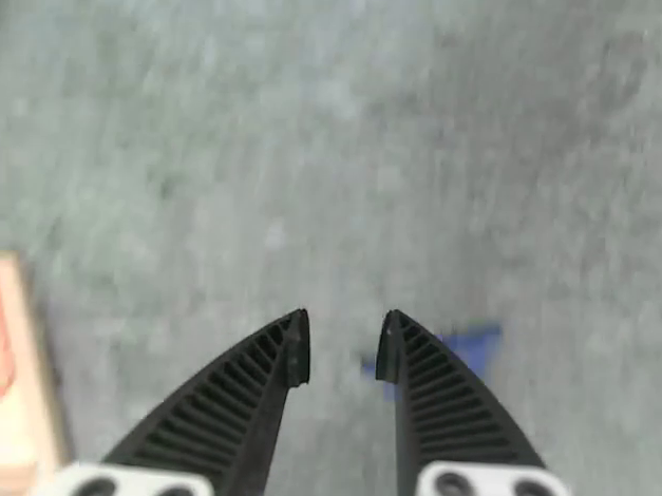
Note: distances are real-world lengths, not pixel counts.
### What's the spatial distance between pixel (283, 432) and pixel (499, 419)?
6.6 inches.

### Distance from camera: which is greater, pixel (551, 124) or pixel (283, 432)?
Pixel (283, 432).

### Where along the depth axis is pixel (230, 305), counting from the camera?
8.6 inches.

### Give me the range from the camera to pixel (121, 20).
7.6 inches.

